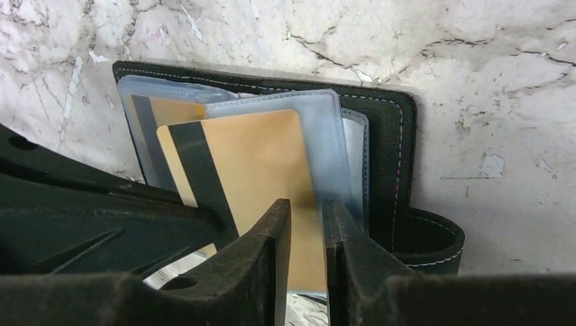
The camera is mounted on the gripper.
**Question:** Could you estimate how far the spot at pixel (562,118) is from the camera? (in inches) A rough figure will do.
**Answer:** 4 inches.

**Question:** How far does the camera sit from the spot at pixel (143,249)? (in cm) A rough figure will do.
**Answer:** 16 centimetres.

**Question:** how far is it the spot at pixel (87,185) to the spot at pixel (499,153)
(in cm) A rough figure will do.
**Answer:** 15 centimetres.

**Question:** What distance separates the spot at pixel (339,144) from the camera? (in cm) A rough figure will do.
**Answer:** 13 centimetres.

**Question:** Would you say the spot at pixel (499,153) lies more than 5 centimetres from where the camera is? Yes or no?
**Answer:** Yes.

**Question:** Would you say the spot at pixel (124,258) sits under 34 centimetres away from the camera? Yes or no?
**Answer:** Yes.

